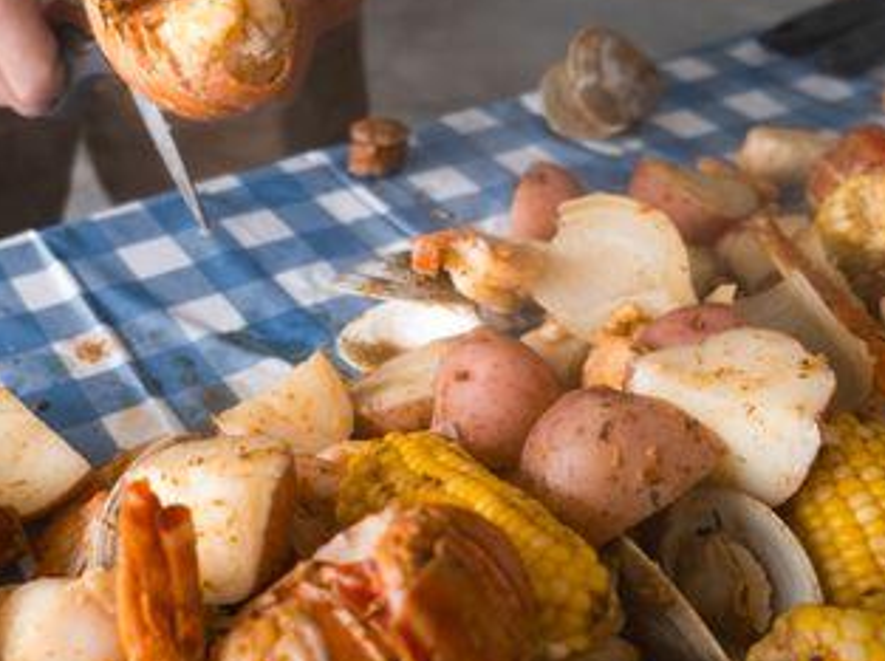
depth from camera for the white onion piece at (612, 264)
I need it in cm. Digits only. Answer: 60.5
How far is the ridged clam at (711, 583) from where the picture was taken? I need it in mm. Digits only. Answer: 494
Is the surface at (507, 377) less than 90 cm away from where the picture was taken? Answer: yes
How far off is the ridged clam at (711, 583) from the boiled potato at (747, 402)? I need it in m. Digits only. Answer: 0.052
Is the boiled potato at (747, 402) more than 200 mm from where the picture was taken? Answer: yes
